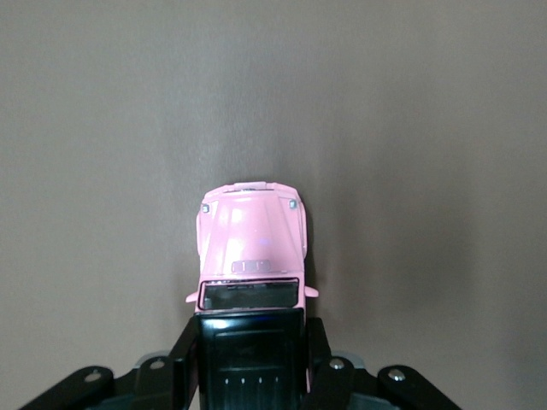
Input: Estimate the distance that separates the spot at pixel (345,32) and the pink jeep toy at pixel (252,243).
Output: Approx. 11 cm
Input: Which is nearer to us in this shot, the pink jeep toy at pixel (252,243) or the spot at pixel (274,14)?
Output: The pink jeep toy at pixel (252,243)
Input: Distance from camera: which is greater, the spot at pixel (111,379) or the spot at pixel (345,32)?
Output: The spot at pixel (345,32)
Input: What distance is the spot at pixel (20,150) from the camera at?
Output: Approx. 17 cm
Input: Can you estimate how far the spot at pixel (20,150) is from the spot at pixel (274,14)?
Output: Approx. 14 cm
